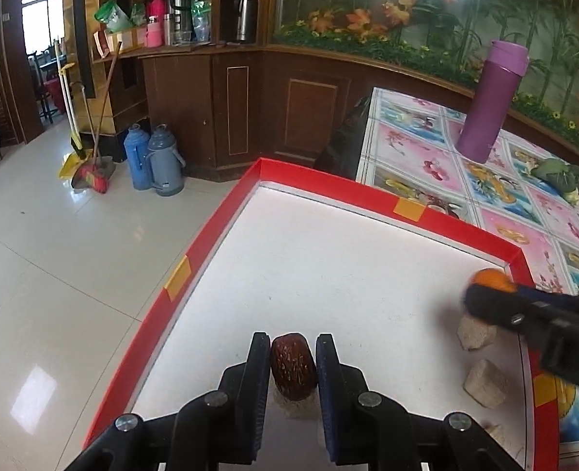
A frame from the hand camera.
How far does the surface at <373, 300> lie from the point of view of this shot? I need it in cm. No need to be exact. 19 centimeters.
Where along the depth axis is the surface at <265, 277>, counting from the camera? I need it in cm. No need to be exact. 20 centimeters.
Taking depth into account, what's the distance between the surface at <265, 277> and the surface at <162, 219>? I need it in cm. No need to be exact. 137 centimeters.
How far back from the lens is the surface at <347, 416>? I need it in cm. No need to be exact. 7 centimeters.
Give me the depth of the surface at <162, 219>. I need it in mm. 1413 millimeters.
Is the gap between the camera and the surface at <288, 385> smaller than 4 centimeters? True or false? False.
